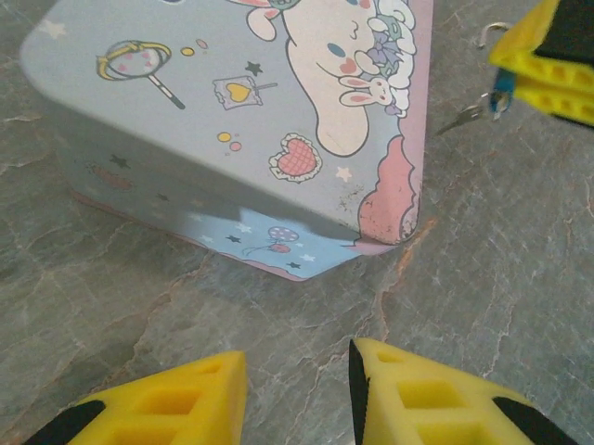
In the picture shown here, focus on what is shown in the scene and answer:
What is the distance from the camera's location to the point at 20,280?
13.7cm

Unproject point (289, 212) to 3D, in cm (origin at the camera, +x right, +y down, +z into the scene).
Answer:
(-0.1, -0.3, 11.8)

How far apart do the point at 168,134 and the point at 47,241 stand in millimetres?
84

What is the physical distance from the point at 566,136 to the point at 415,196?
1.093 feet

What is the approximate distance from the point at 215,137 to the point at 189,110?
0.035 ft

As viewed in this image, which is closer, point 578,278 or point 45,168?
point 45,168

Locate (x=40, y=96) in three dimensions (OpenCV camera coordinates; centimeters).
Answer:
(-6.5, -3.3, 9.3)

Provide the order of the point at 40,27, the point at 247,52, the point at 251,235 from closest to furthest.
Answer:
the point at 40,27
the point at 247,52
the point at 251,235

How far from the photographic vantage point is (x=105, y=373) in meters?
0.14

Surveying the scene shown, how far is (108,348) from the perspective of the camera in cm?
14.2

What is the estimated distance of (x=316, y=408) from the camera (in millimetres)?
167

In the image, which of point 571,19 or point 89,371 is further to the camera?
point 571,19

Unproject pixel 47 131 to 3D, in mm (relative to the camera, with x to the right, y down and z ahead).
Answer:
(-108, -41, 160)

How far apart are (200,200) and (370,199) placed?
58 millimetres

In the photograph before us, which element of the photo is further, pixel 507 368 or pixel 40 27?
pixel 507 368

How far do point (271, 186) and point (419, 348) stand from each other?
0.475 ft

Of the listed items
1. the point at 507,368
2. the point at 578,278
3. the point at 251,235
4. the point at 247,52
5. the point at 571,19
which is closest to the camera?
the point at 247,52

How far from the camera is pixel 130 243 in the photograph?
0.16m

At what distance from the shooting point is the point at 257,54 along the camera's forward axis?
12.4 cm

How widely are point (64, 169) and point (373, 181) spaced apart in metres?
0.11

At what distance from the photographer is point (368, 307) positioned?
0.647 feet

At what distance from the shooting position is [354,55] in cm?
14.6

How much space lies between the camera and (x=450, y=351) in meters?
0.21
